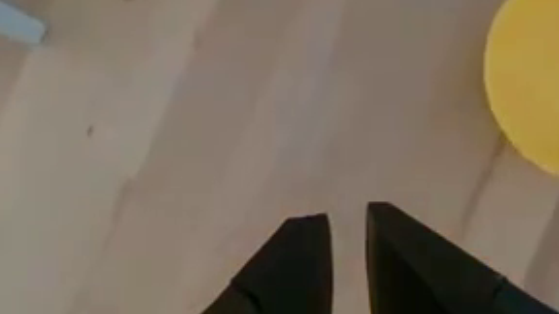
[request] I need to know if pixel column 464, row 115 is closer than 210 millimeters to the camera.
[reply] no
[request] Pixel column 464, row 115 from pixel column 342, row 130, distance?
[reply] 72 millimeters
[request] What distance separates pixel column 342, row 130 from the camera?
[reply] 374 millimeters
[request] Identify the one closer to the camera: pixel column 459, row 198 or pixel column 264, row 307.
[reply] pixel column 264, row 307
[request] Measure how much further back pixel column 532, row 105 is relative to pixel column 408, row 221.
[reply] 240 millimeters
